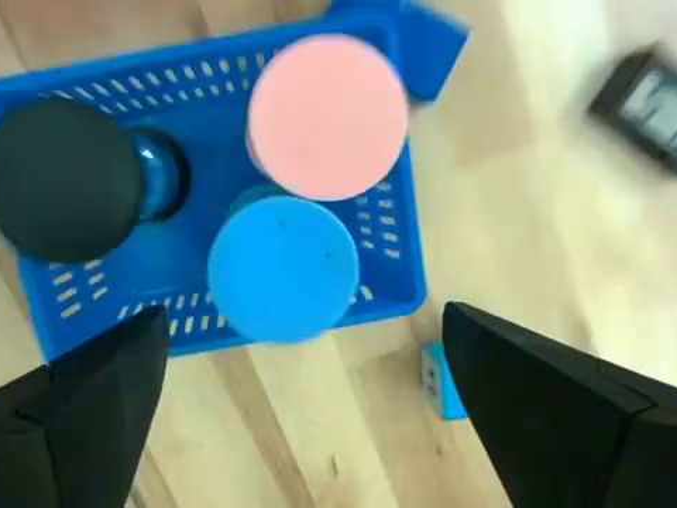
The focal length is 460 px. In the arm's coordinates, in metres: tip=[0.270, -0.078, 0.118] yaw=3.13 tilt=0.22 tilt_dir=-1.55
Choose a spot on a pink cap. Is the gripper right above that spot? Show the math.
Pink cap: at (327, 116)
Spot straight below the gripper: (308, 300)
Offset right in the image ≈ 0.004 m
Offset up in the image ≈ 0.052 m
Image right, in the arm's axes = (cos(yaw), sin(yaw)) = (cos(3.13), sin(3.13)) = (-1.000, 0.012)
Image up, in the arm's axes = (-sin(yaw), cos(yaw)) = (-0.012, -1.000)
Move = offset right · image right + offset up · image up = 0.004 · (-1.000, 0.012) + 0.052 · (-0.012, -1.000) = (-0.005, -0.052) m
New position = tip + move = (0.270, -0.078) + (-0.005, -0.052) = (0.265, -0.130) m
Distance to move = √((-0.005)² + (-0.052)²) = 0.052 m
Lined up (within 0.02 m)? 0.052 ≥ 0.02, so no
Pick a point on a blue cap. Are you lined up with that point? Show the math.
Blue cap: at (285, 268)
Spot straight below the gripper: (308, 300)
Offset right in the image ≈ -0.007 m
Offset up in the image ≈ 0.009 m
Image right, in the arm's axes = (cos(yaw), sin(yaw)) = (cos(3.13), sin(3.13)) = (-1.000, 0.012)
Image up, in the arm's axes = (-sin(yaw), cos(yaw)) = (-0.012, -1.000)
Move = offset right · image right + offset up · image up = -0.007 · (-1.000, 0.012) + 0.009 · (-0.012, -1.000) = (0.007, -0.009) m
New position = tip + move = (0.270, -0.078) + (0.007, -0.009) = (0.277, -0.087) m
Distance to move = √(0.007² + (-0.009)²) = 0.011 m
Lined up (within 0.02 m)? 0.011 < 0.02, so yes
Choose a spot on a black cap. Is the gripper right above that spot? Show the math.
Black cap: at (58, 179)
Spot straight below the gripper: (308, 300)
Offset right in the image ≈ -0.070 m
Offset up in the image ≈ 0.034 m
Image right, in the arm's axes = (cos(yaw), sin(yaw)) = (cos(3.13), sin(3.13)) = (-1.000, 0.012)
Image up, in the arm's axes = (-sin(yaw), cos(yaw)) = (-0.012, -1.000)
Move = offset right · image right + offset up · image up = -0.070 · (-1.000, 0.012) + 0.034 · (-0.012, -1.000) = (0.070, -0.035) m
New position = tip + move = (0.270, -0.078) + (0.070, -0.035) = (0.340, -0.113) m
Distance to move = √(0.070² + (-0.035)²) = 0.078 m
Lined up (within 0.02 m)? 0.078 ≥ 0.02, so no
